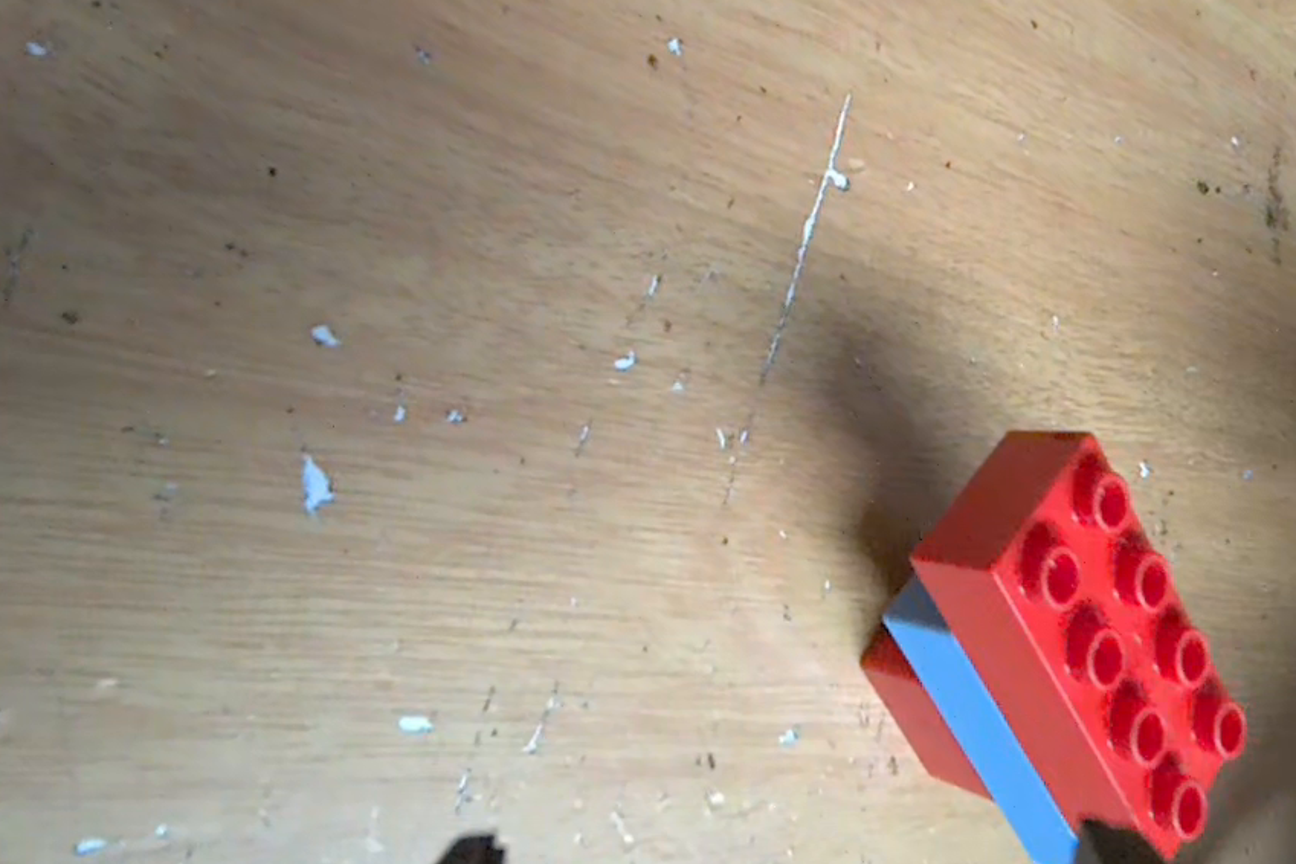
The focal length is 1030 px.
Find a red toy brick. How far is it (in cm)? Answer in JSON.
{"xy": [1040, 570], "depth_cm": 15.8}
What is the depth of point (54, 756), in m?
0.136
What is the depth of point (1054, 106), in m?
0.260
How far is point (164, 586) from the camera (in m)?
0.145
